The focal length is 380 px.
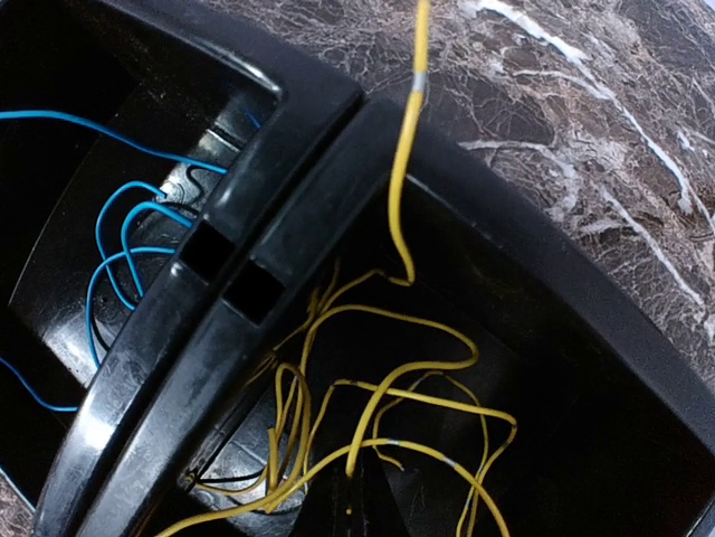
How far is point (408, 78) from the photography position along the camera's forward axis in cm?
13.5

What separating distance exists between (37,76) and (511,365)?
19.4cm

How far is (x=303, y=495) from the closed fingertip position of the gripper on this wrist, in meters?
0.047

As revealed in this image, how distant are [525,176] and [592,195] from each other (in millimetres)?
32

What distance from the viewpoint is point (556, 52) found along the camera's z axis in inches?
5.27

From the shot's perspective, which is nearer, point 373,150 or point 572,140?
point 373,150

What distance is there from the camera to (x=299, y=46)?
0.137 metres

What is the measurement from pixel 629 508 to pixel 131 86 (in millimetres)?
226

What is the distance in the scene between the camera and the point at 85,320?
129mm

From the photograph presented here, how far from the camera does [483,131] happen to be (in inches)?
5.24

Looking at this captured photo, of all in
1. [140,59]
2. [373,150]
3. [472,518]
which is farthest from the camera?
[472,518]

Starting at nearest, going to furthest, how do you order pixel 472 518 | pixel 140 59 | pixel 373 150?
pixel 373 150
pixel 140 59
pixel 472 518

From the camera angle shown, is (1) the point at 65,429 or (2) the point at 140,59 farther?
(1) the point at 65,429

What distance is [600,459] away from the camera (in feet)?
0.295

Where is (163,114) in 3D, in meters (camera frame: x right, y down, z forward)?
(-0.074, -0.062, 0.134)

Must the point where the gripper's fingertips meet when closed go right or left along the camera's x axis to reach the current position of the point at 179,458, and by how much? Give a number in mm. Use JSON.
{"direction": "left", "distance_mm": 27}

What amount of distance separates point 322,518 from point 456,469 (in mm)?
69

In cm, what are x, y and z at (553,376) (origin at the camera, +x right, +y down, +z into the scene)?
(7.3, 3.8, 11.9)

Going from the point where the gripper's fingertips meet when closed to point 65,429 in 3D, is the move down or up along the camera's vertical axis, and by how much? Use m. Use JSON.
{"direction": "down", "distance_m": 0.019}

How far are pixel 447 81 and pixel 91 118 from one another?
145 mm

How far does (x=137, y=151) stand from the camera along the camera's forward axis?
0.435 ft

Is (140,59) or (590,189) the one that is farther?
(590,189)

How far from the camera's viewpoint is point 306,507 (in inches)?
2.61

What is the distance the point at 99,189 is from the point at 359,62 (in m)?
0.116

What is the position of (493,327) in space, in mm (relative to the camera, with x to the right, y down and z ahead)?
(46, 18, 115)

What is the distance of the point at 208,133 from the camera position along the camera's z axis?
132mm

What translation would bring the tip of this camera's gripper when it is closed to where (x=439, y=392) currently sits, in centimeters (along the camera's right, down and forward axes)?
(3.1, -1.0, 3.1)
